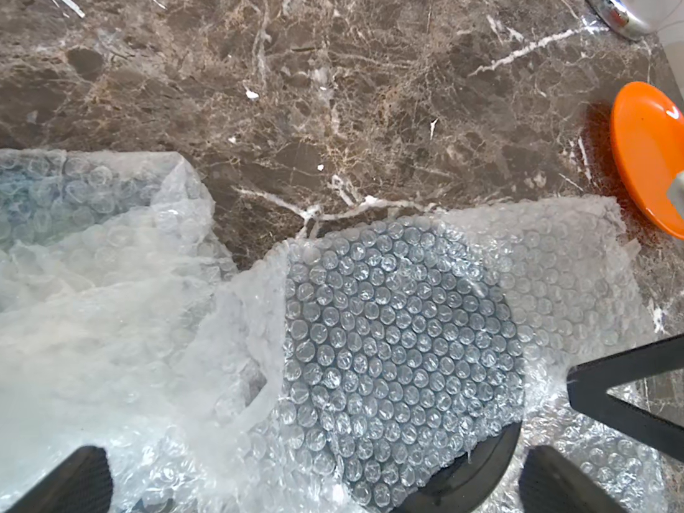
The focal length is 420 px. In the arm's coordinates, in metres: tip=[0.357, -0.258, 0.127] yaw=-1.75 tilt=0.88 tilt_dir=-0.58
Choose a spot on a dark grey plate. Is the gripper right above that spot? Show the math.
Dark grey plate: pixel (449, 499)
Spot straight below the gripper: (224, 432)
Offset right in the picture ≈ 0.120 m
Offset up in the picture ≈ -0.036 m
Picture right, in the arm's axes = (cos(yaw), sin(yaw)) = (cos(-1.75), sin(-1.75)) = (-0.178, -0.984)
Picture up, in the arm's axes = (-sin(yaw), cos(yaw)) = (0.984, -0.178)
Move = offset right × picture right + offset up × picture up = 0.120 × (-0.178, -0.984) + (-0.036) × (0.984, -0.178) = (-0.057, -0.112) m
Goal = tip + move = (0.357, -0.258) + (-0.057, -0.112) = (0.300, -0.370) m
Distance to move = √((-0.057)² + (-0.112)²) = 0.126 m
Lined up (within 0.02 m)? 0.126 ≥ 0.02, so no
